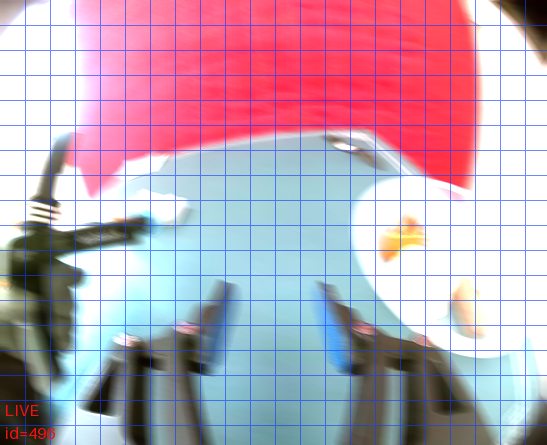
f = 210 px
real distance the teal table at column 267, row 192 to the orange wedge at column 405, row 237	20.3 cm
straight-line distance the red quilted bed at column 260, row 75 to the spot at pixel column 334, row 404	64.5 cm
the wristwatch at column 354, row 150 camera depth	38.3 cm
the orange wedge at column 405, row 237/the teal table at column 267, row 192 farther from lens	The teal table
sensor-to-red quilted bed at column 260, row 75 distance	45.6 cm
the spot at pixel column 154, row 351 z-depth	6.4 cm
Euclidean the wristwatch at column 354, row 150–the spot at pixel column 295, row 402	41.7 cm
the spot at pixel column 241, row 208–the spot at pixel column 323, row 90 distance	43.9 cm
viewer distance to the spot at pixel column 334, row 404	9.8 cm
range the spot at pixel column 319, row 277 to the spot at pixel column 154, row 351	14.6 cm
